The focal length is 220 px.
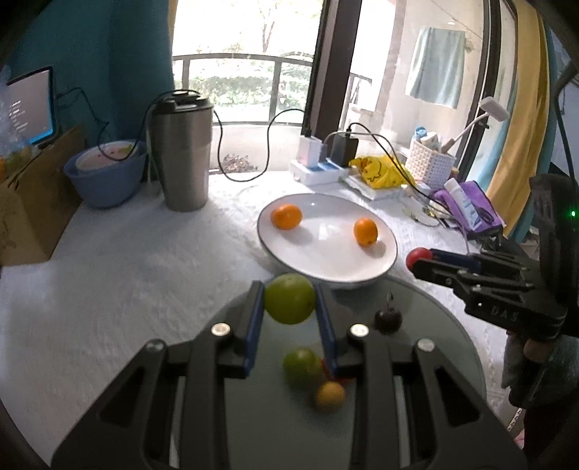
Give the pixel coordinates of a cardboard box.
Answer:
(32,202)

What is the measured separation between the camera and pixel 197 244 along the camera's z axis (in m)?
0.261

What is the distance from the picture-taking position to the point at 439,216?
38.1 centimetres

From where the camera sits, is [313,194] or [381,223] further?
[313,194]

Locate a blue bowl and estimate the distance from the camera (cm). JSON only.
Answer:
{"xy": [105, 173], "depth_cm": 22.7}

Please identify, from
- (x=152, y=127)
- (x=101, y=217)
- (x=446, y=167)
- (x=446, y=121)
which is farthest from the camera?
(x=446, y=121)

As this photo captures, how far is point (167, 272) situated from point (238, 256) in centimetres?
8.6

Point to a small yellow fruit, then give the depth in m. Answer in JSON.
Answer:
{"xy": [329, 396], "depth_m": 0.125}

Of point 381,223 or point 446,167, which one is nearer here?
point 381,223

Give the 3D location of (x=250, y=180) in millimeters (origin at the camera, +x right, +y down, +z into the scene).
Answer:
(-69, -99, 409)

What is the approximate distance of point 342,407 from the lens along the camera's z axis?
0.133 meters

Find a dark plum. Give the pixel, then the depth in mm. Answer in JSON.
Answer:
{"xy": [388, 318], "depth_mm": 182}

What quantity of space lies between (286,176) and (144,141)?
29.2cm

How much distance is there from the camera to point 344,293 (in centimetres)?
23.0

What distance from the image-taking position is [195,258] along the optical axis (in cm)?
24.2

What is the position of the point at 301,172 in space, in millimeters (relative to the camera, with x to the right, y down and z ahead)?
(28, -118, 422)

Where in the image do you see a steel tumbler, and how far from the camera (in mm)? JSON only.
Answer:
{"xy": [182, 152], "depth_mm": 250}

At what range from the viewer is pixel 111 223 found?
0.257 metres

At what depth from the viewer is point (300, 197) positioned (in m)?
0.329

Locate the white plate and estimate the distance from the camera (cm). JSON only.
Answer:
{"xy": [325, 260], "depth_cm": 25.9}

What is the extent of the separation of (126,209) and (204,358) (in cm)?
33.6

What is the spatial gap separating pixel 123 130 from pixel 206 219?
0.889 ft

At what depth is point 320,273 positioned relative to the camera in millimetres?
241
